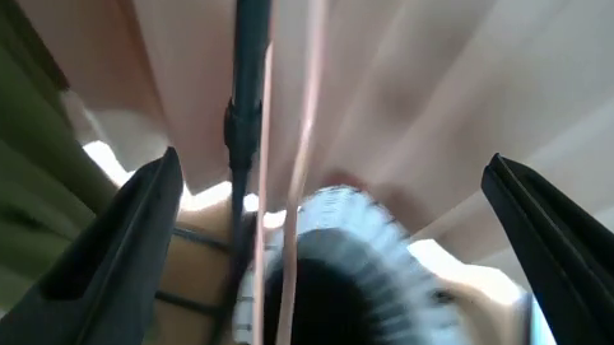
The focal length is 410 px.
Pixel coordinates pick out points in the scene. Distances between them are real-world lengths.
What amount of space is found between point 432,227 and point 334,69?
22.24 inches

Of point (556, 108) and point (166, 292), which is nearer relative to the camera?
point (556, 108)

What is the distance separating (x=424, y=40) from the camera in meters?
0.520

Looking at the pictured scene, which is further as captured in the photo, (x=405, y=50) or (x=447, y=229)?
(x=447, y=229)

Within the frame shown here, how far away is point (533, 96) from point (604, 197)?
0.904 ft

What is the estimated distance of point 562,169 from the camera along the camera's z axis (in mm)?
670

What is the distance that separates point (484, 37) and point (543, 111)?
163 millimetres

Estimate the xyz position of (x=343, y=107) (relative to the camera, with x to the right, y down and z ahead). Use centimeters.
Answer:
(6.0, -10.5, 67.9)

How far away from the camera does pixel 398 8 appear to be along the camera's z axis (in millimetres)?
481

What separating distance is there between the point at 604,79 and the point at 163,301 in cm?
91.8

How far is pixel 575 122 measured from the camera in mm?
579

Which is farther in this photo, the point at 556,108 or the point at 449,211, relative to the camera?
the point at 449,211

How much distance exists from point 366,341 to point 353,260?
7.38 inches

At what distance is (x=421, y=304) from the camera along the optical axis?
0.709 m

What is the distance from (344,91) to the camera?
640 millimetres

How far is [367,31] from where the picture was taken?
522 mm

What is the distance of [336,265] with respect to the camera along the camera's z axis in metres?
0.926

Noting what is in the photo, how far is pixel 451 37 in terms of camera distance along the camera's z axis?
1.664 ft

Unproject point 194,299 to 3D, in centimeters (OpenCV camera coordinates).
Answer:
(-26.0, 29.6, 94.8)

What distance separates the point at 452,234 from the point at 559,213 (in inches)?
38.29

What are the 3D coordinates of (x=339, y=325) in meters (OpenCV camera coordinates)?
(0.073, 0.338, 0.903)
